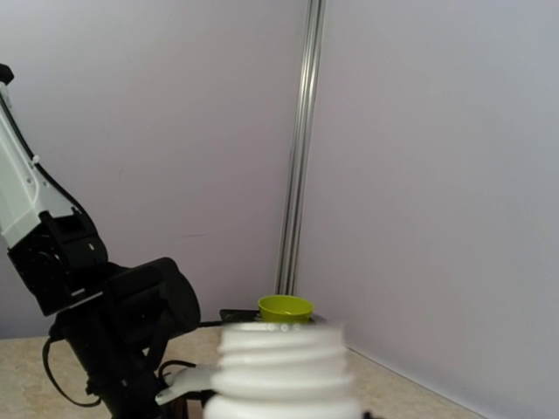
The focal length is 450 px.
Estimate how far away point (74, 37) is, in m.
0.722
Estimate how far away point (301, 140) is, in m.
1.034
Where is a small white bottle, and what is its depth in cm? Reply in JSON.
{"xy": [282, 371], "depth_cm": 7.9}
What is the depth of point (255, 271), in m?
1.036
